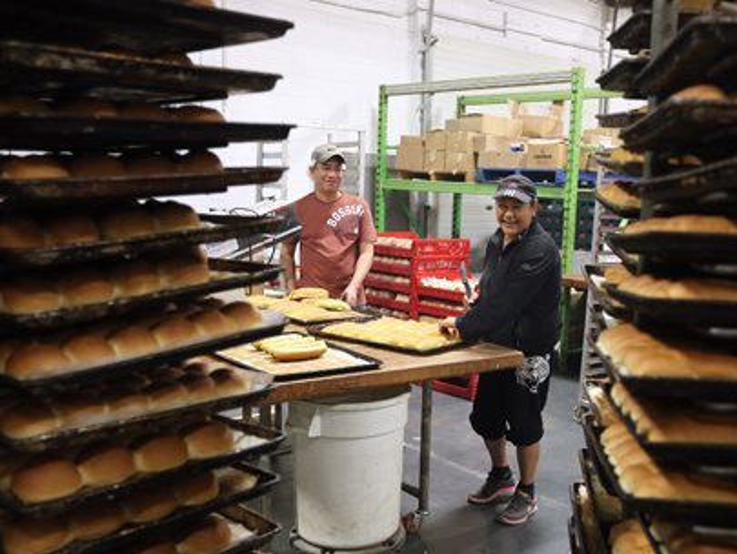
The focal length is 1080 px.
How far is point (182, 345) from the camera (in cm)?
294.8
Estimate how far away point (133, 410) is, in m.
2.89
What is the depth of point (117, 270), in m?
2.93
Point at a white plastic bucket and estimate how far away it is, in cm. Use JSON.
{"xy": [348, 467], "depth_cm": 434.6}
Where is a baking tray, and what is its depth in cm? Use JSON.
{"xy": [302, 369], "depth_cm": 412.0}
